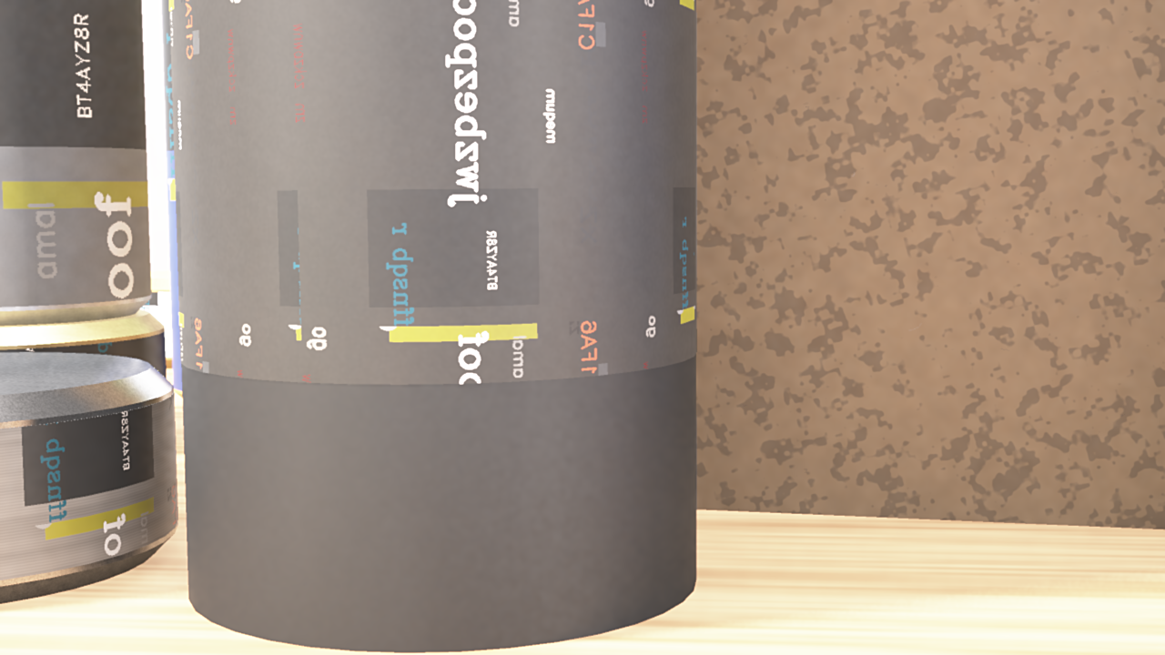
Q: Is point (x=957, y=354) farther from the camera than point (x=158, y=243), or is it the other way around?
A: Point (x=158, y=243)
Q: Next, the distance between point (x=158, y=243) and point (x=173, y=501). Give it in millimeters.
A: ~3139 millimetres
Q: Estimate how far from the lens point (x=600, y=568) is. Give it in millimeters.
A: ~236 millimetres
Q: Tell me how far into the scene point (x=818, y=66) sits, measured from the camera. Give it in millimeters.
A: ~315 millimetres
